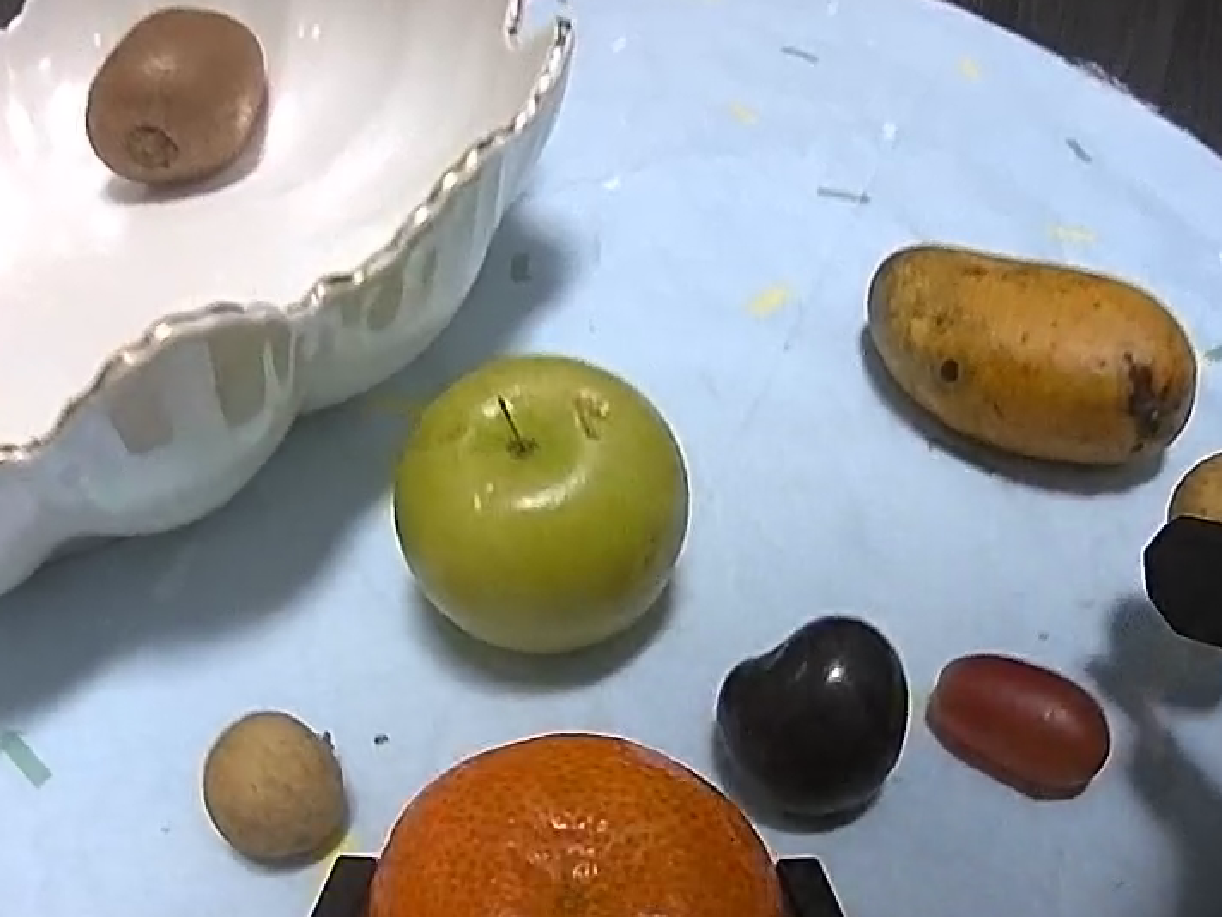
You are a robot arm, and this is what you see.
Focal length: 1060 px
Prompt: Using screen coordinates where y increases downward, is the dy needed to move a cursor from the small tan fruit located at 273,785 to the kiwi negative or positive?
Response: negative

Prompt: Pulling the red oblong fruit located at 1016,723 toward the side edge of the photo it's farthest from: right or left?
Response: left

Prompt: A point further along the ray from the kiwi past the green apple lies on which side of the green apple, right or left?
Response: right

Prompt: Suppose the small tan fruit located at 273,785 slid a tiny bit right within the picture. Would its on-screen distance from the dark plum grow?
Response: no

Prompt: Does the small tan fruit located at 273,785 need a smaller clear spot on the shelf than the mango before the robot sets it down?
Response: yes

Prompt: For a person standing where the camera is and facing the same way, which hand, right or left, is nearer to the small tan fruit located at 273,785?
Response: left

